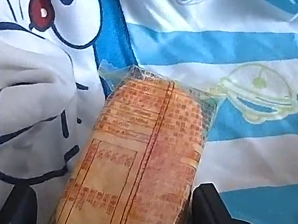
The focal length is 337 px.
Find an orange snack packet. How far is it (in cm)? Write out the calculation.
Location: (134, 183)
Opposite edges: (76, 165), (188, 200)
Size in pixels = √((188 − 76)² + (200 − 165)²) = 117 px
Actual size ≈ 3.8 cm
Depth = focal length × actual size ÷ size in pixels = 337 × 3.8 ÷ 117 = 10.9 cm
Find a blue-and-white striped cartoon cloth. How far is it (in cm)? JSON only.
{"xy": [231, 36], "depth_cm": 17.3}
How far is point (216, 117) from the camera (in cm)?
14.7
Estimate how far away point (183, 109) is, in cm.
12.2
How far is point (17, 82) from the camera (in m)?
0.105
